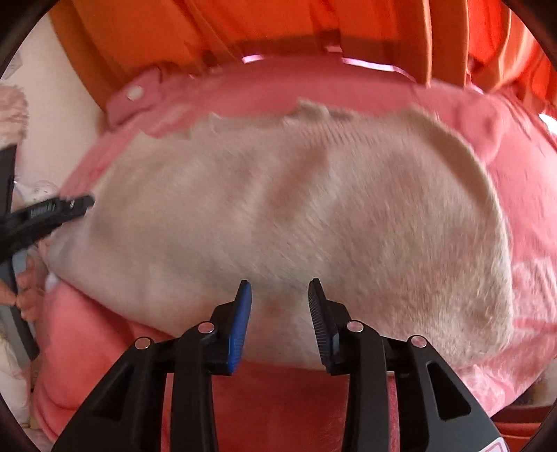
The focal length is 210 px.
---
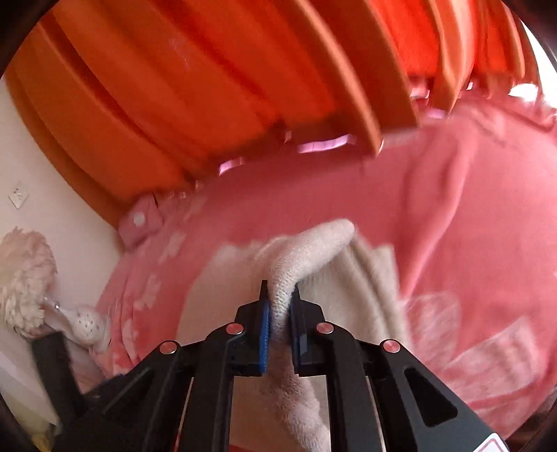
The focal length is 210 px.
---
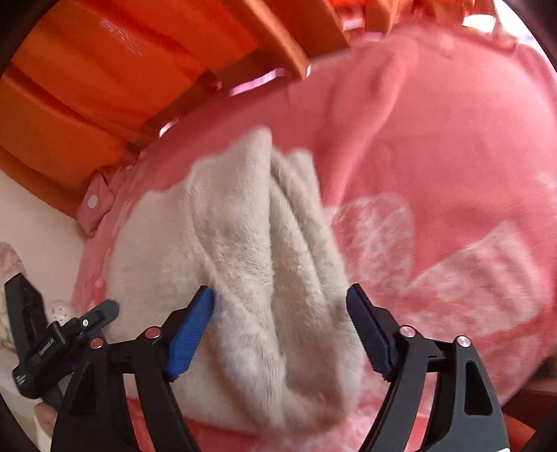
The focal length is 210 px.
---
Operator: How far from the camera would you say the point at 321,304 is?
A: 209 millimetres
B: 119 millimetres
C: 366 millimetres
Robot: B
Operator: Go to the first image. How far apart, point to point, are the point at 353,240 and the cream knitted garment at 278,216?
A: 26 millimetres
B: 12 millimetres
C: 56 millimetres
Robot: C
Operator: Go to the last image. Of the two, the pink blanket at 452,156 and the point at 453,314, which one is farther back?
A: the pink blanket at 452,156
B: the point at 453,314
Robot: A
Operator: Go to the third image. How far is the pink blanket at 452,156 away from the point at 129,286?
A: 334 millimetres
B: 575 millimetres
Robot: A
